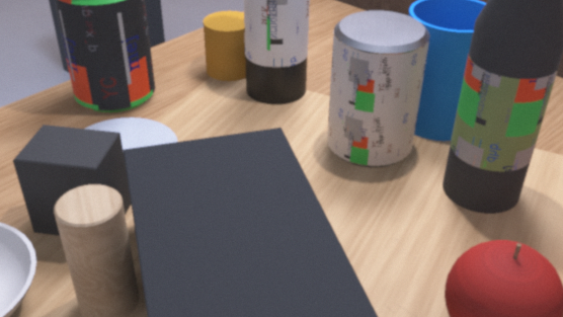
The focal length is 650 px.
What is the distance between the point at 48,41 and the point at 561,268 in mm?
2397

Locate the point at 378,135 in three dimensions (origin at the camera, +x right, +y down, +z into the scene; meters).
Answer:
(0.077, -0.019, 0.521)

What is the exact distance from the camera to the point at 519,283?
35.6 cm

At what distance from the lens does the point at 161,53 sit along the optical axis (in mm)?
717

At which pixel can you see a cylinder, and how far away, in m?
(225, 46), 0.643 m

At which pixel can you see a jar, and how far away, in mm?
(104, 30), 561 mm

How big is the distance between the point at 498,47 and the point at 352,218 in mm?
160

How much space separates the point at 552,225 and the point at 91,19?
406 millimetres

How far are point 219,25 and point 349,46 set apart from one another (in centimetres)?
19.6

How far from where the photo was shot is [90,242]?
363mm

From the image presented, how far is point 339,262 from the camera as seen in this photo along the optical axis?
35.4 cm

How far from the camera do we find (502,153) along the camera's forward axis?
1.524 feet

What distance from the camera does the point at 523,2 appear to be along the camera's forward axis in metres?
0.413

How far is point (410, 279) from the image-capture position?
0.439 m

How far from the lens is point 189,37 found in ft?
2.457

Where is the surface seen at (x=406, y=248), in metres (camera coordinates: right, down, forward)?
(0.090, 0.065, 0.464)
